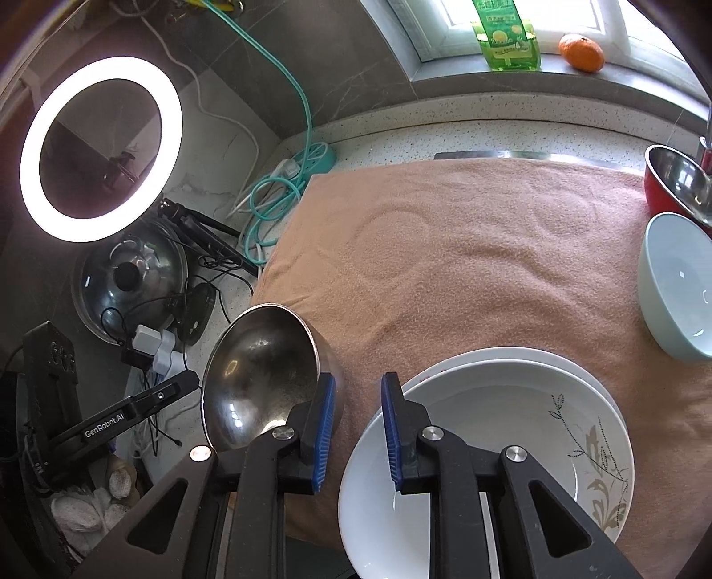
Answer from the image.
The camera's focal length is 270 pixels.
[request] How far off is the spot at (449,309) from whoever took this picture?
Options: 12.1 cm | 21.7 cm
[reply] 21.7 cm
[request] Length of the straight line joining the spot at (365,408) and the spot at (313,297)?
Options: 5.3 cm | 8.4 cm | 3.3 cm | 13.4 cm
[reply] 13.4 cm
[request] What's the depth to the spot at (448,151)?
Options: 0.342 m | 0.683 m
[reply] 0.342 m
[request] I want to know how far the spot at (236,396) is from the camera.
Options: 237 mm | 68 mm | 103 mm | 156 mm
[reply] 237 mm
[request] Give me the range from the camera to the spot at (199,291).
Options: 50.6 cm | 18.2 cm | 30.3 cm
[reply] 50.6 cm
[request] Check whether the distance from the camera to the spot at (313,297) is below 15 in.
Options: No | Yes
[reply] Yes
